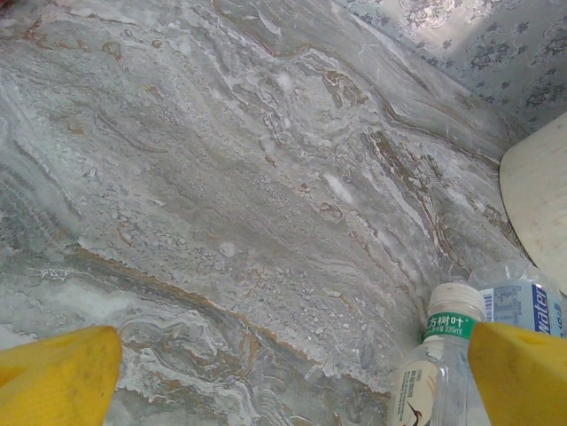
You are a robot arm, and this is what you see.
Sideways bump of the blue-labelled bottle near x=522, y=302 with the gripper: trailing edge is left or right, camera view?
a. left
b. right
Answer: a
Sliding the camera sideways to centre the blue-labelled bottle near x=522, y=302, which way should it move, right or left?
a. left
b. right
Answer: b
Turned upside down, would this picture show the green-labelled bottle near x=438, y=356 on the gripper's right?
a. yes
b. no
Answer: b
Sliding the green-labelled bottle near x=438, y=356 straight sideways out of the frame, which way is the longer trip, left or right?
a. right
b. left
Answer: b
